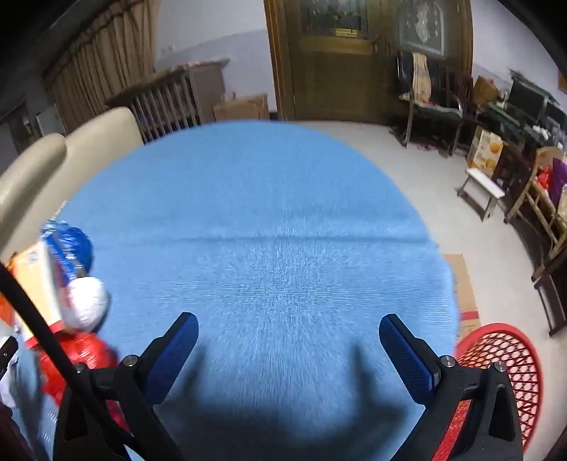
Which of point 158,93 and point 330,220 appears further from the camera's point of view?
point 158,93

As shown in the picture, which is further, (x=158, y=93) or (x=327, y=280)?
(x=158, y=93)

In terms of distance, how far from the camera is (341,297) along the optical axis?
0.518 ft

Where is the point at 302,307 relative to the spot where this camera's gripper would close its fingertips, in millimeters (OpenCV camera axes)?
(11, 6, 27)

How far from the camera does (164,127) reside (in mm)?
1623

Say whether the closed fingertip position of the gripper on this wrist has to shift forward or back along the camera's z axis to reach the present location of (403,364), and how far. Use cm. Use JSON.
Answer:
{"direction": "back", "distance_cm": 5.2}

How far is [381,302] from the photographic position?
0.151 metres

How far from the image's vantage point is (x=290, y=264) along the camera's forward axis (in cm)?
18.2

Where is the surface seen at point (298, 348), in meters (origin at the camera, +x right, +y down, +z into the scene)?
(0.008, 0.067, 0.137)

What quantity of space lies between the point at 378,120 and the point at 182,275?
8.563 ft

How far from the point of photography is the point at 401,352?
79 millimetres

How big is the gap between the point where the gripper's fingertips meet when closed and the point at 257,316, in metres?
0.037

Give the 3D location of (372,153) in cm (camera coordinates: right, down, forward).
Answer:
(69.7, -78.1, 154.7)

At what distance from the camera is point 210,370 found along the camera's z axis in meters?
0.130

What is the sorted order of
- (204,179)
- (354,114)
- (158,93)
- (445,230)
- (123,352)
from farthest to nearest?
(354,114), (158,93), (445,230), (204,179), (123,352)

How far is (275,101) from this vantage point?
1.981 m

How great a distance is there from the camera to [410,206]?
0.220m

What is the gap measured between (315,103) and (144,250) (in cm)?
243.0

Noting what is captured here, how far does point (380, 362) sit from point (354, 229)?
122mm

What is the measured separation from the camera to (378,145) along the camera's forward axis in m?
1.638

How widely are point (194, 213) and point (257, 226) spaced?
8.7 centimetres

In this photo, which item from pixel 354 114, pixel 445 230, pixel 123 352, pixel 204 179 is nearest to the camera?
pixel 123 352

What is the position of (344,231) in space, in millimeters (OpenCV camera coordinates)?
(54, -17, 199)

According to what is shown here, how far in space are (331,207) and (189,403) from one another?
0.727 feet

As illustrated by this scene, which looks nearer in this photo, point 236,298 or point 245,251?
point 236,298

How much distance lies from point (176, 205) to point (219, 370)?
215 millimetres

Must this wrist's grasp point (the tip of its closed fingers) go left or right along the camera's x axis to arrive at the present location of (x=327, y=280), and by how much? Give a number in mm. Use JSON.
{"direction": "right", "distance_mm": 31}
